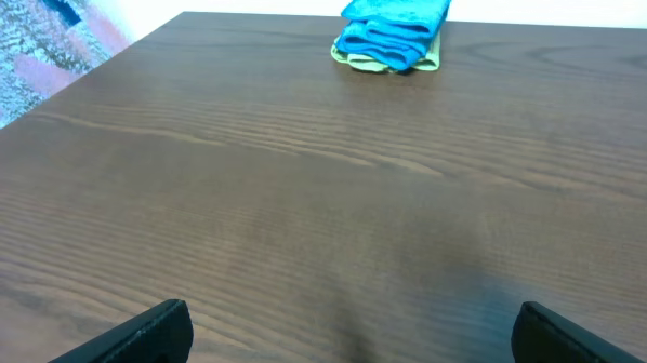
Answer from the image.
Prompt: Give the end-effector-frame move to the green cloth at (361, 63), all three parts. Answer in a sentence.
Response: From the current fingertip position, the green cloth at (361, 63) is reached by moving 16 millimetres to the right, 27 millimetres up and 394 millimetres forward.

